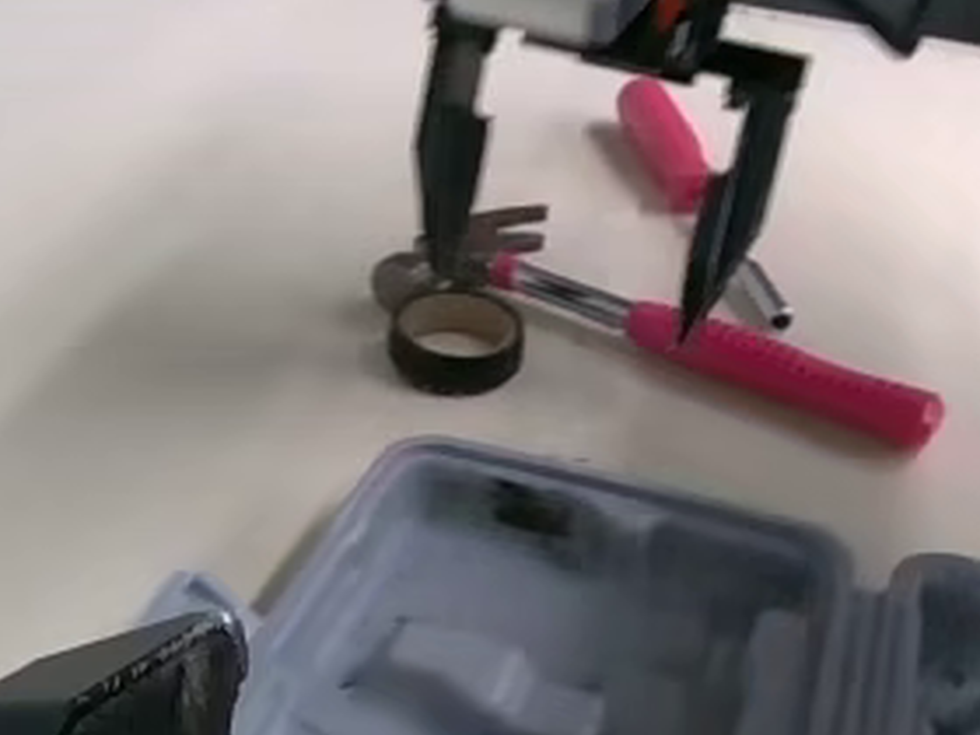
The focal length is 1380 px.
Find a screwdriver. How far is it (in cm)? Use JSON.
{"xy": [897, 411], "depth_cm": 39.2}
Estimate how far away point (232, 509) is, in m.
0.336
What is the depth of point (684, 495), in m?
0.332
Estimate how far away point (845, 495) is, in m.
0.372
